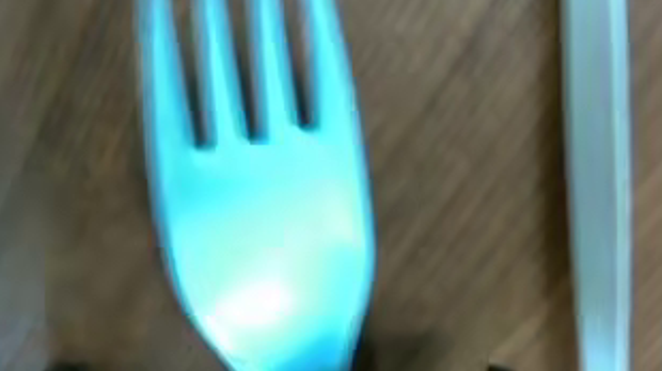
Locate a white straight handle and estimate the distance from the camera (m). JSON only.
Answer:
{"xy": [594, 90], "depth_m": 0.096}

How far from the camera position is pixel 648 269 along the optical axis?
0.116m

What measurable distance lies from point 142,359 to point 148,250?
0.058ft

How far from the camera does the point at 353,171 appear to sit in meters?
0.086

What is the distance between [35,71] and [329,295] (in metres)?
0.045

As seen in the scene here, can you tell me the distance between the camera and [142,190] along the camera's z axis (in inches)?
3.38

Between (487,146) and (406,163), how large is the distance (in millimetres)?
12

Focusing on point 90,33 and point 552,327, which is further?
point 552,327

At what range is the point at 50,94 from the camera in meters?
0.078

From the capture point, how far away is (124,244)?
0.088 metres

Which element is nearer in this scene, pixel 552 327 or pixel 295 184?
pixel 295 184

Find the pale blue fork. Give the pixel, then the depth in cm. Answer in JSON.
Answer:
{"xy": [250, 231], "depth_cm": 8.4}

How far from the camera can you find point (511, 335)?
0.114 meters

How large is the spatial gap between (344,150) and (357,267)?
0.65 inches

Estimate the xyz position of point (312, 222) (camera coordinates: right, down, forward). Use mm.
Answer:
(-2, 5, 86)

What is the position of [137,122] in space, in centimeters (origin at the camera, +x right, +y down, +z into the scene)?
(-2.3, -0.8, 8.2)

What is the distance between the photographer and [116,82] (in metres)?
0.079

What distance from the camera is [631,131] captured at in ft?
0.337
